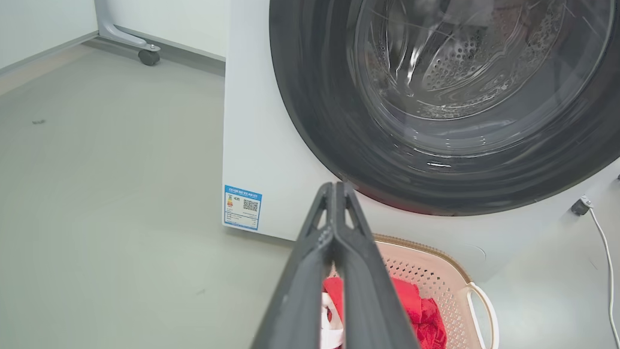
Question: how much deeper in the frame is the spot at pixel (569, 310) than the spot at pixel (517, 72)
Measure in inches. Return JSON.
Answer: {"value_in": 12.2}

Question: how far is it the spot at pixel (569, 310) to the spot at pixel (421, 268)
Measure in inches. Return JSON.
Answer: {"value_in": 21.0}

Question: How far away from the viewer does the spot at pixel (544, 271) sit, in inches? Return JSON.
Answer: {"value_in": 30.7}

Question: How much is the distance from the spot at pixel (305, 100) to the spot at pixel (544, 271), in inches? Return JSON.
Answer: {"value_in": 34.3}

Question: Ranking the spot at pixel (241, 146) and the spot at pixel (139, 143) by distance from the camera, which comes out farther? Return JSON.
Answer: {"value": "spot at pixel (139, 143)"}

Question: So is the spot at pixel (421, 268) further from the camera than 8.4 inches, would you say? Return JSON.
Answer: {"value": true}

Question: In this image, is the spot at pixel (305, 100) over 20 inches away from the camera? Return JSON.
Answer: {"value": false}

